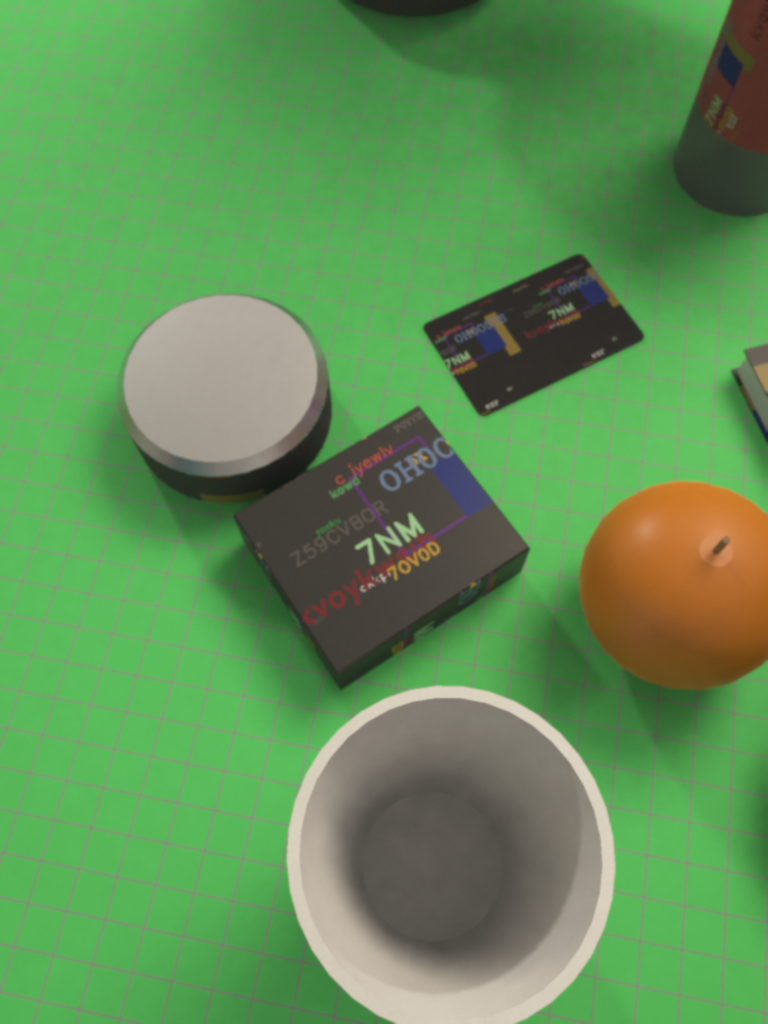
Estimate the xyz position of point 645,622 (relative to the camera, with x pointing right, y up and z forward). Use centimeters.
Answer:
(8.6, -3.6, 30.1)

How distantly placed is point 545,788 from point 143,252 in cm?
31.0

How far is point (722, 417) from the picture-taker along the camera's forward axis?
39.4 cm

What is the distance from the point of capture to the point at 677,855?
0.326m

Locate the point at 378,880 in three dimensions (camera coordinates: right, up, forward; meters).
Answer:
(-0.002, -0.129, 0.320)

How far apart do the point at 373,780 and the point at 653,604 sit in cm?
10.7

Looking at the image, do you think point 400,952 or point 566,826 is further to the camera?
point 400,952

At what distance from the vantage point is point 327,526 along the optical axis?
1.134 ft

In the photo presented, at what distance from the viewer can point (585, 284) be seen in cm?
42.1

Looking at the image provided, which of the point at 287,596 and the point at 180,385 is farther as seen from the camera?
the point at 180,385

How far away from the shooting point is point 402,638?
339mm

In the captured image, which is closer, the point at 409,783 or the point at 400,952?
the point at 400,952

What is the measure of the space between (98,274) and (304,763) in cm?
24.5

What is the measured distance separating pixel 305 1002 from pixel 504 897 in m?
0.076

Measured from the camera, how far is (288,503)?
34.9 centimetres

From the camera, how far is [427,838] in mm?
325

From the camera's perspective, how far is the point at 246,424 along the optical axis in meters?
0.355

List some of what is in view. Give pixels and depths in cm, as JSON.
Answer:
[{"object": "card", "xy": [532, 334], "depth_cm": 41.1}, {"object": "can", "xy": [226, 397], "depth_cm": 36.0}]
